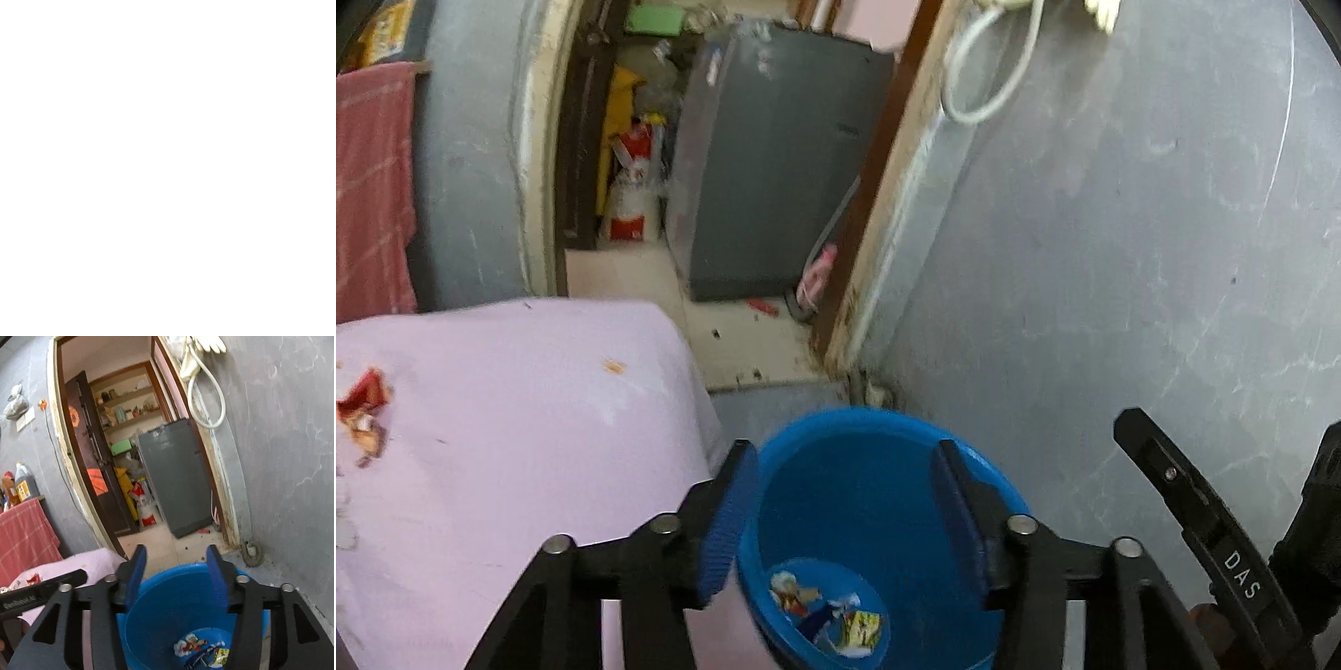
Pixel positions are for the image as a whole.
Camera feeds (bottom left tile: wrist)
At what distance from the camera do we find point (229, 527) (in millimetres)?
866

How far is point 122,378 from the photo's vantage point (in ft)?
5.255

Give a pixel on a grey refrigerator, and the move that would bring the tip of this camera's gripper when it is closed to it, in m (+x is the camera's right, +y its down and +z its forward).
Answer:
[175, 479], offset (0.055, -0.205, 0.988)

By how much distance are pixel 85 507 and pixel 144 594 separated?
0.608 metres

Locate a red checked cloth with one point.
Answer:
[24, 536]

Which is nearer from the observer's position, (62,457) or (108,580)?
(108,580)

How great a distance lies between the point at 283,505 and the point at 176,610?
528 millimetres

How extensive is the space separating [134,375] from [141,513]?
1.897 m

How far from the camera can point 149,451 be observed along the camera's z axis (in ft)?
3.415

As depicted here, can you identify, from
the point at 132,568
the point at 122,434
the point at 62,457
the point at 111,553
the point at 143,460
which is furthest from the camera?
the point at 122,434

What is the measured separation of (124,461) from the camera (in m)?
1.678

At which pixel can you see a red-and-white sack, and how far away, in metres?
(144, 505), 1.672 metres

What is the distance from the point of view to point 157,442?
1034 mm

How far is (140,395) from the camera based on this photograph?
175.0 cm

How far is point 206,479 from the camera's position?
1.142 m

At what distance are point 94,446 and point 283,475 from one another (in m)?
1.562

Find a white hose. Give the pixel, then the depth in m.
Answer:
(209, 394), 0.632 m

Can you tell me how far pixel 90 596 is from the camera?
6.5cm

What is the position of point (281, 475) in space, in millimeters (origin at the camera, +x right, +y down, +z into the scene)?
(408, -103, 454)

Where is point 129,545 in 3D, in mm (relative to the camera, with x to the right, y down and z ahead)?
(-361, 402, 1441)

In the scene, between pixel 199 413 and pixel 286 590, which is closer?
pixel 286 590
